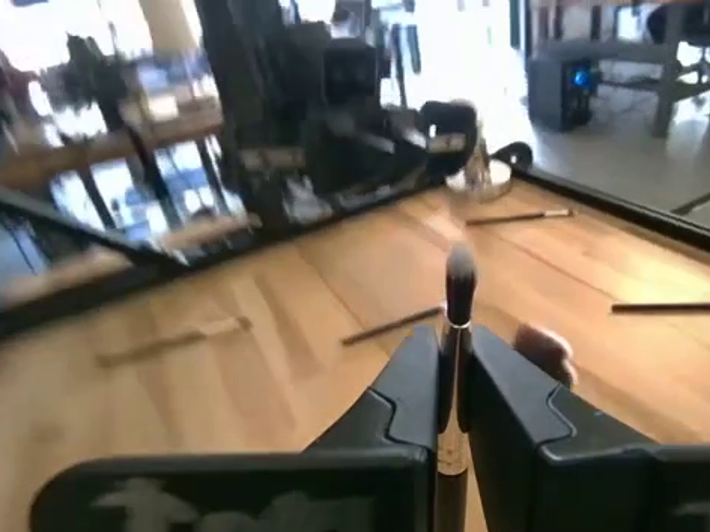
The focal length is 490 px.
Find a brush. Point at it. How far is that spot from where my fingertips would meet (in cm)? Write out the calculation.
Where the fingertips would meet: pixel (458, 350), depth ≈ 10.9 cm
Brush: pixel (539, 344), depth ≈ 40.3 cm
Forward = object depth - fingertip depth = 40.3 - 10.9 = 29.4 cm
Right of the fingertips ≈ 9.5 cm
Down from the fingertips ≈ 4.6 cm
Straight-line distance = sqrt(forward^2 + right^2 + down^2) = sqrt(29.4^2 + 9.5^2 + 4.6^2) = 31.2 cm
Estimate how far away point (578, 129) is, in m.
3.457
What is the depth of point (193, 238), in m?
0.688
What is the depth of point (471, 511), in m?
0.311
